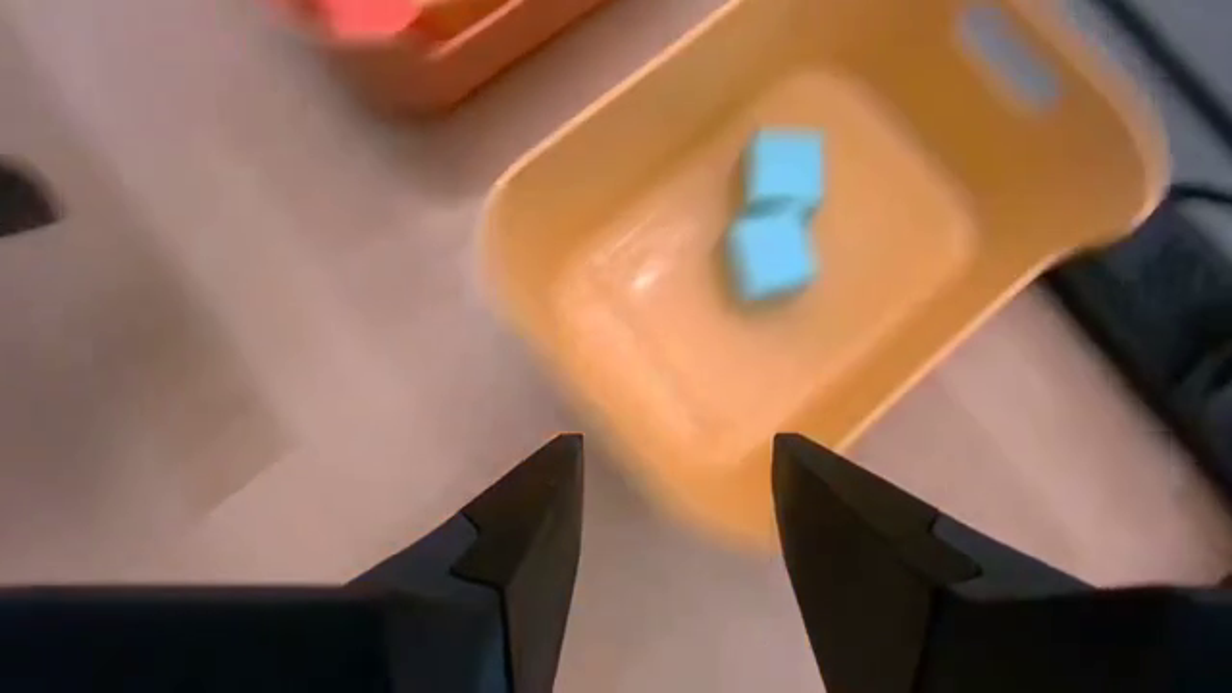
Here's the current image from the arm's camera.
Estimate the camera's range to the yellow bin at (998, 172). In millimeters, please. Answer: 249 millimeters
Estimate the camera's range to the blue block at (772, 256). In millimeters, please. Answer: 241 millimeters
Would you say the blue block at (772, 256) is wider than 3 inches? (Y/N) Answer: N
